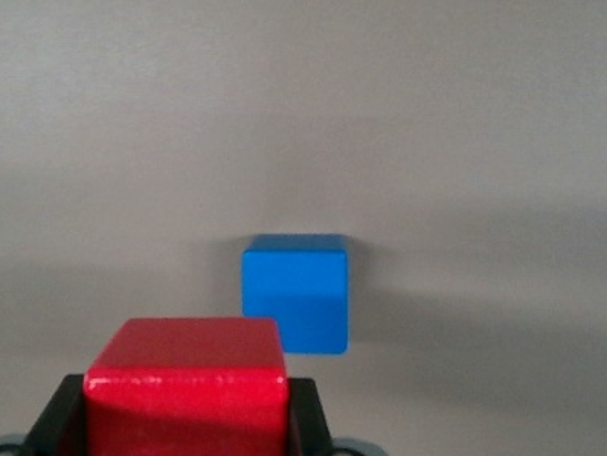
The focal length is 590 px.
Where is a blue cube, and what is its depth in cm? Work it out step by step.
Location: (298, 290)
Endpoints: (241, 295), (348, 295)
Apparent size = 348 - 241 = 107 px
Actual size ≈ 4.9 cm
Distance = focal length × actual size / apparent size = 590 × 4.9 / 107 = 27.0 cm
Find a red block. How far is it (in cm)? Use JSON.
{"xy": [185, 455], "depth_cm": 14.5}
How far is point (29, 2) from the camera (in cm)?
33.2
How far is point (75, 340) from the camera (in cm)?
34.7
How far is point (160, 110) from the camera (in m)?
0.325
